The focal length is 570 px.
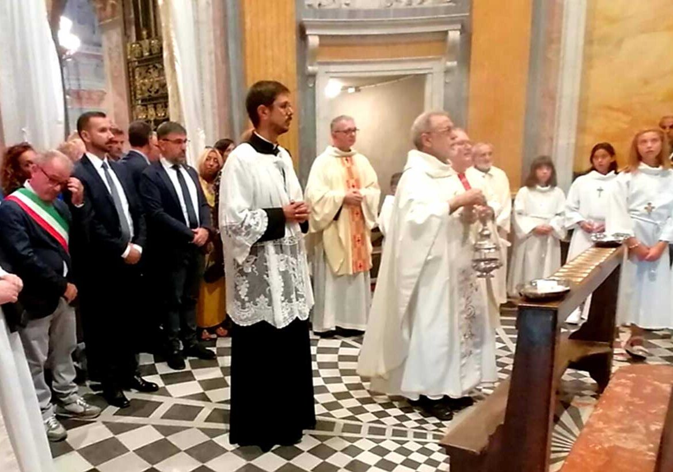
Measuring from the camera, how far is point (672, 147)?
17.9 ft

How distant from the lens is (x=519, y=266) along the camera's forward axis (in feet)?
19.1

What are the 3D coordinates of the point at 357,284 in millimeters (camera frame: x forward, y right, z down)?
(4996, 183, 431)

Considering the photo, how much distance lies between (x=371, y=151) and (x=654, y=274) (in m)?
5.07

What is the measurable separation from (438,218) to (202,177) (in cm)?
236

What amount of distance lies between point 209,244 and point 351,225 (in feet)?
3.98

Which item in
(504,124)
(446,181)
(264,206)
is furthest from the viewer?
(504,124)

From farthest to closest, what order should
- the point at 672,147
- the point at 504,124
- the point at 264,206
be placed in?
the point at 504,124 → the point at 672,147 → the point at 264,206

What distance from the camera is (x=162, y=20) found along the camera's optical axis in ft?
18.4

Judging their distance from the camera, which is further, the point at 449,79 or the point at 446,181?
the point at 449,79

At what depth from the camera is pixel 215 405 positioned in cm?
367

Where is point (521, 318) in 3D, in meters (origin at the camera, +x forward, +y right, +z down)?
(1.88, 0.61, 0.27)

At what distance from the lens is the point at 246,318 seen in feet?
9.54

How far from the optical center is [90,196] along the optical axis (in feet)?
11.4

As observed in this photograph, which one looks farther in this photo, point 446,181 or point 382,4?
point 382,4

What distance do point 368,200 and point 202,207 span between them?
1421 mm

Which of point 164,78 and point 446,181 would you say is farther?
point 164,78

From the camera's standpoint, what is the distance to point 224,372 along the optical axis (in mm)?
4191

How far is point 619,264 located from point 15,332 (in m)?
3.09

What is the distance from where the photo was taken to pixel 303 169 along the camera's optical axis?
21.1 ft

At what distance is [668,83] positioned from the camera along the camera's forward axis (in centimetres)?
595

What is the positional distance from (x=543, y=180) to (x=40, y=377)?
4.74 meters

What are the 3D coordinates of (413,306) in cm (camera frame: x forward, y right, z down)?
(346, 47, 43)
